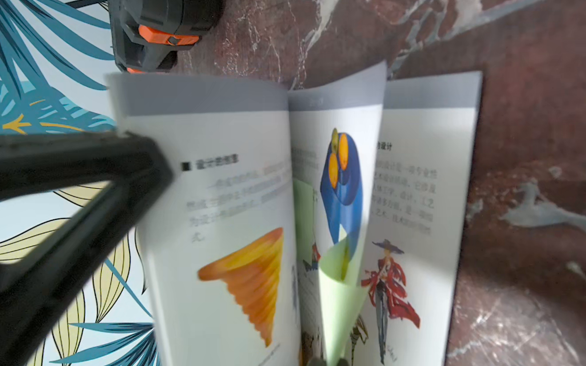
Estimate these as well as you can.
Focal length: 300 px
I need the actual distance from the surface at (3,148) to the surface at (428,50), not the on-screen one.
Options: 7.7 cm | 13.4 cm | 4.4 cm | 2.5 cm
13.4 cm
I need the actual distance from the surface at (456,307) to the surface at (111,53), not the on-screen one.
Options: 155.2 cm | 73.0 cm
73.0 cm
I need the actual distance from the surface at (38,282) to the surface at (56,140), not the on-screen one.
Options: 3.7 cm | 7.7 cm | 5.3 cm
3.7 cm
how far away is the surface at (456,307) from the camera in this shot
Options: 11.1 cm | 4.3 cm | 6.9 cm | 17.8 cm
11.1 cm
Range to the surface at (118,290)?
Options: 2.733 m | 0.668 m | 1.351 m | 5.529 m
0.668 m
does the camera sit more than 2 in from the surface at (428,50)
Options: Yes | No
Yes
